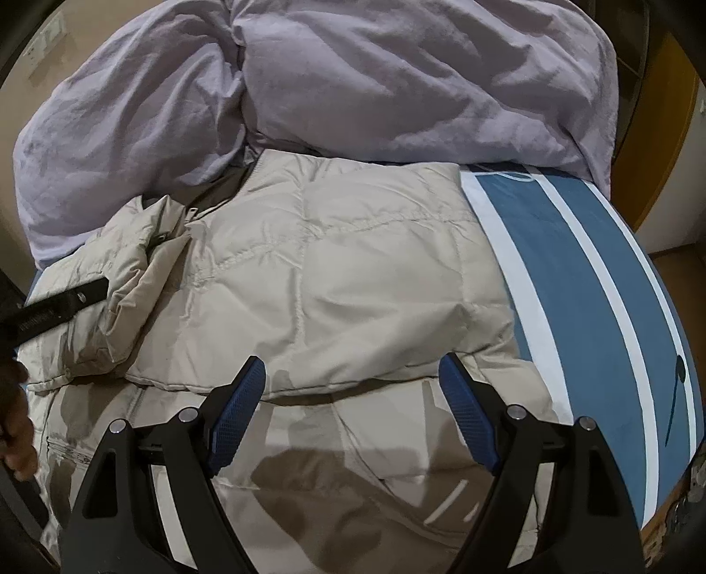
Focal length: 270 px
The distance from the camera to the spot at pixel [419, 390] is fourteen centimetres.
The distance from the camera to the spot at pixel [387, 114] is twenty-five centimetres.
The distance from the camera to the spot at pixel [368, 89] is twenty-two centimetres.
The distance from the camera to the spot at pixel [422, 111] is twenty-four centimetres.
